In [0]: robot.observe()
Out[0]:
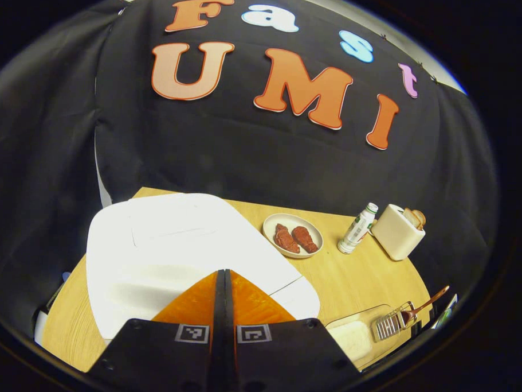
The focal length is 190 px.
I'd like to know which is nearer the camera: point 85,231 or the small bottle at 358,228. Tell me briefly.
Should be the small bottle at 358,228.
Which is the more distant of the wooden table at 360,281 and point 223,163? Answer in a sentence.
It's point 223,163.
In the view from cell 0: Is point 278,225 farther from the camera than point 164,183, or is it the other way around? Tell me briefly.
Point 164,183, by depth.
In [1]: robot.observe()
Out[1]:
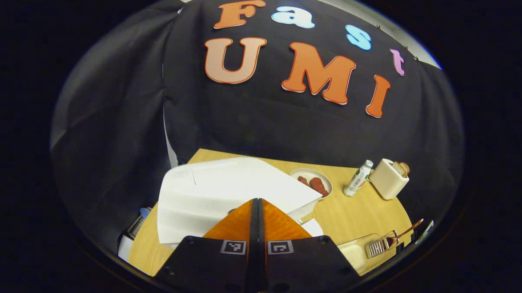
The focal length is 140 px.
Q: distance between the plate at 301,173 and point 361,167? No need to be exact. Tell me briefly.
Just about 10 in.
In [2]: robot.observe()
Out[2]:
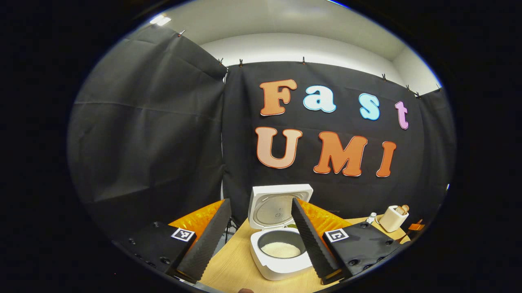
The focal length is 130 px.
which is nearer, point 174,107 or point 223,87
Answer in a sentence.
That would be point 174,107.
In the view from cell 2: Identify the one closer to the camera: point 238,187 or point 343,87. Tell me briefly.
Going with point 343,87.
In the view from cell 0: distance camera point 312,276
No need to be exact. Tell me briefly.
About 15 in.
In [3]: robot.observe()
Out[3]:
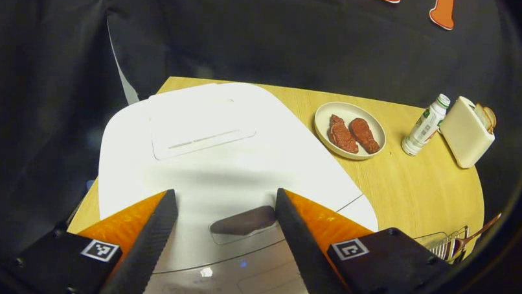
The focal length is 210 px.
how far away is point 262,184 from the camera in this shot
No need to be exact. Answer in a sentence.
I'd estimate 7 in.
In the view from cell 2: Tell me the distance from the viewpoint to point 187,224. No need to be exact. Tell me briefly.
Roughly 3 in from the viewpoint.
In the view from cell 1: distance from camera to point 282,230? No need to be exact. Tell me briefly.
Estimated at 4 in.
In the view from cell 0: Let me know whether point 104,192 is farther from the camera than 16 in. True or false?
True.
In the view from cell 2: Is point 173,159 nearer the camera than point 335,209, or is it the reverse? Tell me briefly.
Looks like point 173,159.
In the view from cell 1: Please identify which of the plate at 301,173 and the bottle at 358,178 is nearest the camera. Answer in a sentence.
The closer one is the bottle.
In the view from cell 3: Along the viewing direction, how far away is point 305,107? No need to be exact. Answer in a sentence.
The depth is 20 in.
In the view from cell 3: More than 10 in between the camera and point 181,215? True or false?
False.
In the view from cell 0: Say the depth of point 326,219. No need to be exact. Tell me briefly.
Looks like 26 in.
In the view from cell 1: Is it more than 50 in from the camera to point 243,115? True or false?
False.
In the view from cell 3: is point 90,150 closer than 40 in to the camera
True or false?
True.
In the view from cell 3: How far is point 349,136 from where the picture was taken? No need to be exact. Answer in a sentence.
It's 16 in away.
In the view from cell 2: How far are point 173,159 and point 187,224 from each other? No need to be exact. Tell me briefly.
About 24 in, straight-line.
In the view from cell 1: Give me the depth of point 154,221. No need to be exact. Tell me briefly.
Close to 10 in.
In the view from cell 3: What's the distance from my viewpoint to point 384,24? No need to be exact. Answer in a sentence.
It's roughly 16 in from the lens.
